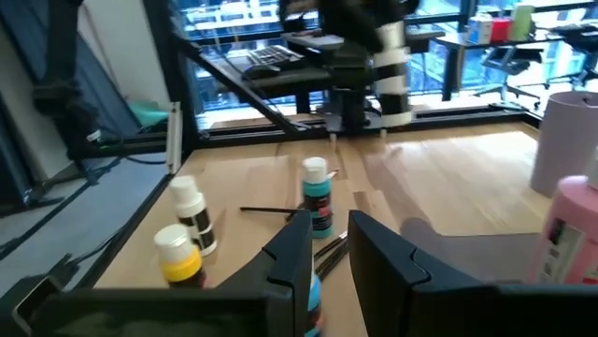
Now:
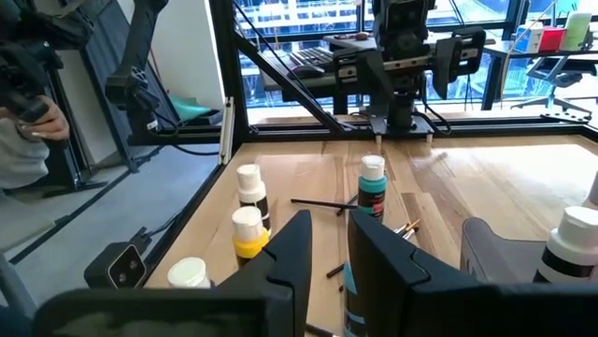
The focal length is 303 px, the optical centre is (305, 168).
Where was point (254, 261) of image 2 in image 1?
on the gripper
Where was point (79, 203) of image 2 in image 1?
[31, 223]
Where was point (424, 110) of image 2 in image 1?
[378, 106]
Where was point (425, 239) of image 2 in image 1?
hidden
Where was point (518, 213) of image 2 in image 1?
[465, 205]
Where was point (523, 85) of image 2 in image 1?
[481, 74]
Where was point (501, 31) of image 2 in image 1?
[456, 23]
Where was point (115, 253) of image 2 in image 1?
[26, 289]
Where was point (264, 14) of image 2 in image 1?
[227, 13]
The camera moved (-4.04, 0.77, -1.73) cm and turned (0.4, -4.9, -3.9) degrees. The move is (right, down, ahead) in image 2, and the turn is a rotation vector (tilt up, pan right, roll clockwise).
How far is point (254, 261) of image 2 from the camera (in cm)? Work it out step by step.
Same point in image 1: it moves with the camera, so can't triangulate
Depth by eye ≈ 6.7 cm
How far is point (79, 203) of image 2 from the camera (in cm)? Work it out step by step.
Same point in image 1: (31, 223)
Lens distortion: small
Without the rotation = (31, 223) rotated by (-0.4, 4.9, 3.9) degrees = (72, 205)
Shift in x = 72 − 79 = -7 px, too small to triangulate
Depth by eye ≈ 213.3 cm
